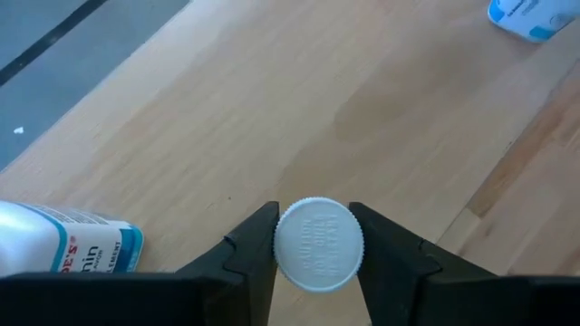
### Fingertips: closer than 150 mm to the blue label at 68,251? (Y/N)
Y.

